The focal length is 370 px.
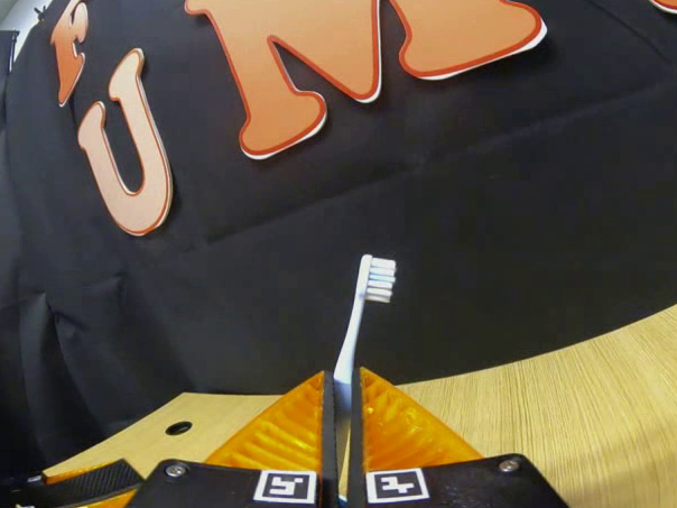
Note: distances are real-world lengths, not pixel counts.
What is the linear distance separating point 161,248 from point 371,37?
1.480 ft

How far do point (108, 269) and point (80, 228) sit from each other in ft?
0.396

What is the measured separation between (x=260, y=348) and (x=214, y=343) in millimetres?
93

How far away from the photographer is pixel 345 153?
0.353 meters

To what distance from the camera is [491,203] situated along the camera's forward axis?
320 mm

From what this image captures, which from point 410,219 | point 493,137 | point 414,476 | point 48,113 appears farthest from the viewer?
point 48,113

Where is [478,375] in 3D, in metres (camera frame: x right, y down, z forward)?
(0.175, 0.178, 0.409)

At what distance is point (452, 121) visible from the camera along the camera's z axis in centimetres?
30.1

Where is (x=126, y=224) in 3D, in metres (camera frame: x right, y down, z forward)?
(-0.367, -0.048, 0.542)

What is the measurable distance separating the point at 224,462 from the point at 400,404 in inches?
2.52

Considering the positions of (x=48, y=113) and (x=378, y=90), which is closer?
(x=378, y=90)

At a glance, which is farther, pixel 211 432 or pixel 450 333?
pixel 211 432

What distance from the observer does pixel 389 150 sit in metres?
0.335

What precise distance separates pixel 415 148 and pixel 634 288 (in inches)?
11.94

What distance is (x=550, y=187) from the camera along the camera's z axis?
29.2cm

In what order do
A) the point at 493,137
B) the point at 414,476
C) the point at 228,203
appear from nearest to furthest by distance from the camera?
1. the point at 414,476
2. the point at 493,137
3. the point at 228,203

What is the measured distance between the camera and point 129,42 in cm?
40.9

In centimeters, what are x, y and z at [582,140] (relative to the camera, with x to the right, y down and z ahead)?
(22.8, -11.2, 26.2)

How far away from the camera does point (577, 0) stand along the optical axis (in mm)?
196

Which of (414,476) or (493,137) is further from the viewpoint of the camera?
(493,137)

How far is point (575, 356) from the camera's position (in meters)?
0.346

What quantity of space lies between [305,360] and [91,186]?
20.84 inches

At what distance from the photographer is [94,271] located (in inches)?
24.92
